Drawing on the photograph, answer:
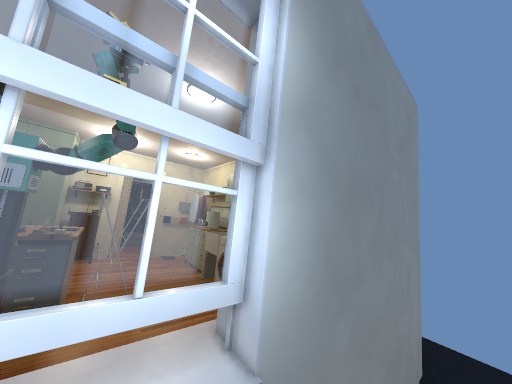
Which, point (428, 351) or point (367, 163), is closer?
point (367, 163)

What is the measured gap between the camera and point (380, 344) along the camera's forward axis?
40.20 inches

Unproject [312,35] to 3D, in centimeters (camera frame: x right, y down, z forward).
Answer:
(21.7, -60.2, 72.2)

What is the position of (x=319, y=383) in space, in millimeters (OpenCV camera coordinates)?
(223, 673, 660)

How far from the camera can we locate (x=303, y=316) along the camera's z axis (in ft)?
2.035

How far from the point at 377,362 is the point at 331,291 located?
66.1 cm

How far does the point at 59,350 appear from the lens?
59.15 inches

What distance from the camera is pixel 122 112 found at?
364mm

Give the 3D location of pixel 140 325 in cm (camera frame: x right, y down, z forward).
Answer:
(-24.5, 28.3, 39.8)

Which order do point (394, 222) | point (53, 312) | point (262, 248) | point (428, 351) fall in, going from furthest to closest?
point (428, 351)
point (394, 222)
point (262, 248)
point (53, 312)

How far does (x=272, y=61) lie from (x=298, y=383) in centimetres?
104.7

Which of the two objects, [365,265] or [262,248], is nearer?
[262,248]

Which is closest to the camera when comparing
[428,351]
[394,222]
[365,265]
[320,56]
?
[320,56]

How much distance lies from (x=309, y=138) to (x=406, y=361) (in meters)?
1.722

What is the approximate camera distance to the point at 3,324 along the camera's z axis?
0.287 metres

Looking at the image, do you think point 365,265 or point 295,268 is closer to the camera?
point 295,268

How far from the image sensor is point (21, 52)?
286 millimetres

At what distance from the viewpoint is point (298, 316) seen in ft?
1.983

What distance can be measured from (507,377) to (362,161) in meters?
2.651

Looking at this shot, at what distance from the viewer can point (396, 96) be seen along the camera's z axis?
1408 millimetres

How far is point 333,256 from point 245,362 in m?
0.464

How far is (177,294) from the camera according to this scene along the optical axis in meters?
0.447

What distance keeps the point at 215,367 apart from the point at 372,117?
1.324m
